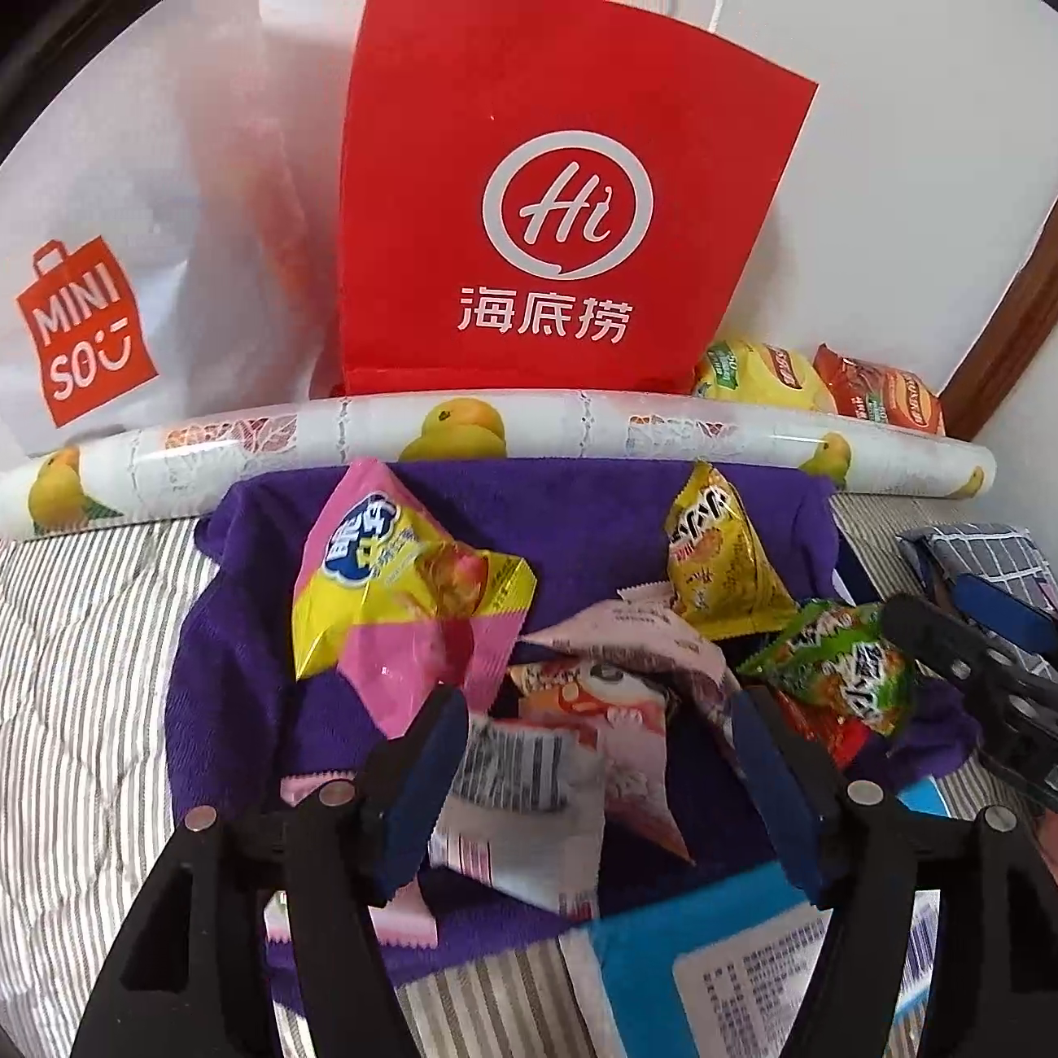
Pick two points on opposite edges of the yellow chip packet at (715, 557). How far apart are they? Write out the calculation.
Real size ≈ 4.5 cm
Opposite edges: (671, 581), (757, 536)
Size in the image = √((757 - 671)² + (581 - 536)²) = 97 px
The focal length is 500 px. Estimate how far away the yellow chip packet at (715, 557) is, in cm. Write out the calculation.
Depth = focal length · real size / size in the image = 500 · 4.5 / 97 = 23.2 cm
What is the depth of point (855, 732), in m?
0.214
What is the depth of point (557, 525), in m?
0.259
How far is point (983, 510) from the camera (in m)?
0.530
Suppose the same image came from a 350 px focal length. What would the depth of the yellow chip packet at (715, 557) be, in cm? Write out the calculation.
Depth = focal length · real size / size in the image = 350 · 4.5 / 97 = 16.2 cm
